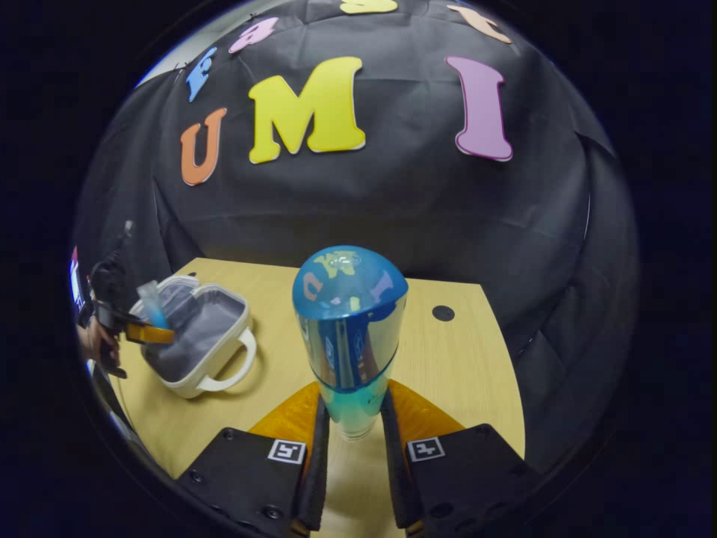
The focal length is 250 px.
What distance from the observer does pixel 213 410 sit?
300 millimetres

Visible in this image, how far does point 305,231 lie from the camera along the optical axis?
2.339ft

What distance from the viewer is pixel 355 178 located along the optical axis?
607 millimetres

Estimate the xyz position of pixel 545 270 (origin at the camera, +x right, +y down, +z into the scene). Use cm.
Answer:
(61.0, -1.2, 63.3)

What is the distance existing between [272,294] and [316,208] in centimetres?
29.7

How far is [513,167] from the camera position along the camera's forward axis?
0.507 metres

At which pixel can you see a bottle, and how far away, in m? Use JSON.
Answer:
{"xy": [349, 329], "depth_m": 0.066}

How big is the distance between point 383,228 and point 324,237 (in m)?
0.175

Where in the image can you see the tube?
(151,303)

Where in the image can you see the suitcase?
[196,336]

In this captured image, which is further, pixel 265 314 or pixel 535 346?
pixel 535 346

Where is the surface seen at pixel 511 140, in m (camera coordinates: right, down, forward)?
(0.401, -0.396, 0.467)

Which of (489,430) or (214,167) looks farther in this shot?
(214,167)

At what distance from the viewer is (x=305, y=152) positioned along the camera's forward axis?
591 millimetres

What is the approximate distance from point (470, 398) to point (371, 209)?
0.551 meters

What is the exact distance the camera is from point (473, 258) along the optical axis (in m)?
0.667

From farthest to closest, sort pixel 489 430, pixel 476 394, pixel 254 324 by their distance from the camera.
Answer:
pixel 254 324, pixel 476 394, pixel 489 430

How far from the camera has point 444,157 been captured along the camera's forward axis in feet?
1.759

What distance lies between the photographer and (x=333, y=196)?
64.2 cm

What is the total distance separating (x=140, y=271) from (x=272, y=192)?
26.50 inches
